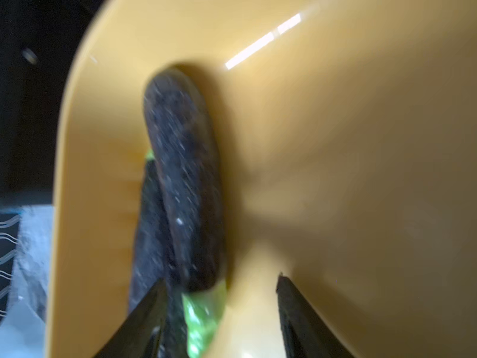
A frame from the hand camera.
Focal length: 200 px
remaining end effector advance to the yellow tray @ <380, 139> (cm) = 2.1
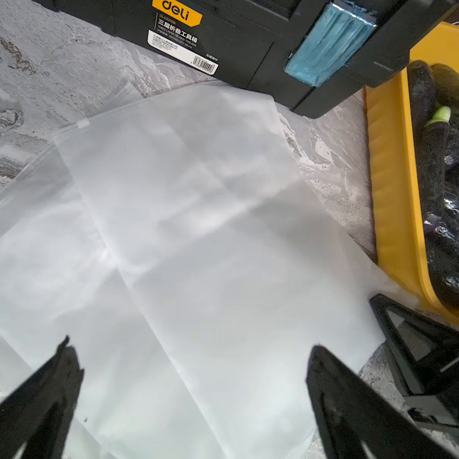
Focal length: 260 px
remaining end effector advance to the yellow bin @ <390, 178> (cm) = 23.1
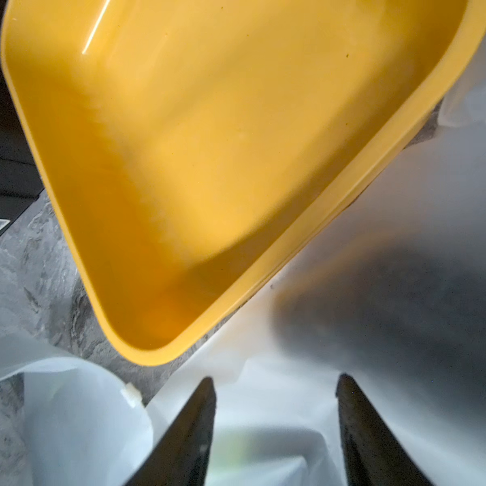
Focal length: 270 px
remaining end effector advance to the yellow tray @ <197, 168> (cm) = 15.9
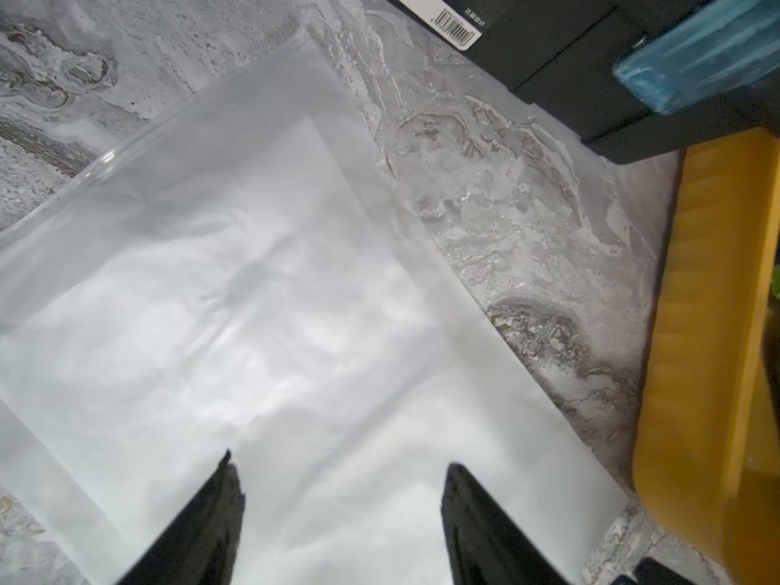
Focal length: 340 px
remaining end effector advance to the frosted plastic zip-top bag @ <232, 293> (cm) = 12.2
